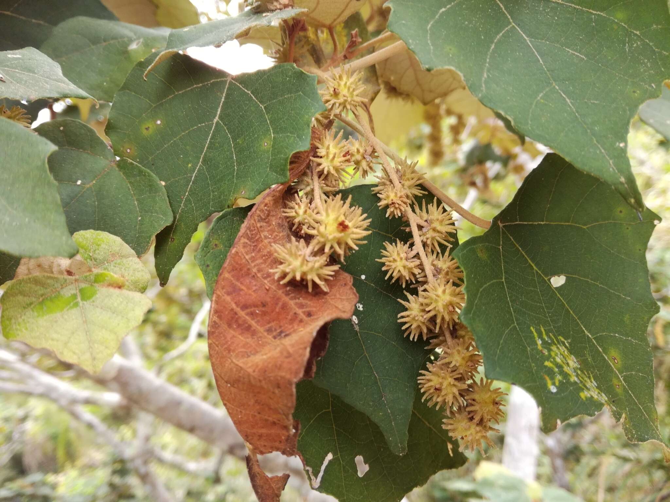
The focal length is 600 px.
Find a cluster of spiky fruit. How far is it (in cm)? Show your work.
Location: (443, 329)
Edges: (399, 173), (476, 448)
Apparent size = sqrt((476 - 399)^2 + (448 - 173)^2) = 286 px
True size ≈ 7.7 cm
Distance = focal length * true size / apparent size = 600 * 7.7 / 286 = 16.2 cm
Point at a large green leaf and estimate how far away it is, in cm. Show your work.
Location: (565, 298)
Edges: (535, 170), (632, 439)
Apparent size = sqrt((632 - 535)^2 + (439 - 170)^2) = 286 px
True size ≈ 8.1 cm
Distance = focal length * true size / apparent size = 600 * 8.1 / 286 = 17.0 cm
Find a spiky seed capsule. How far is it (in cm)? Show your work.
Location: (302, 264)
Edges: (273, 247), (331, 277)
Apparent size = sqrt((331 - 273)^2 + (277 - 247)^2) = 65 px
True size ≈ 1.6 cm
Distance = focal length * true size / apparent size = 600 * 1.6 / 65 = 14.8 cm
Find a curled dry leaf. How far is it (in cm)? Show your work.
Location: (268, 331)
Edges: (262, 452), (305, 157)
Apparent size = sqrt((305 - 262)^2 + (452 - 157)^2) = 298 px
True size ≈ 7.2 cm
Distance = focal length * true size / apparent size = 600 * 7.2 / 298 = 14.5 cm
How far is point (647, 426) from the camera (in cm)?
16.2
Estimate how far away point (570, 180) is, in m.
0.181
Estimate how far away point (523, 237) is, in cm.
17.8
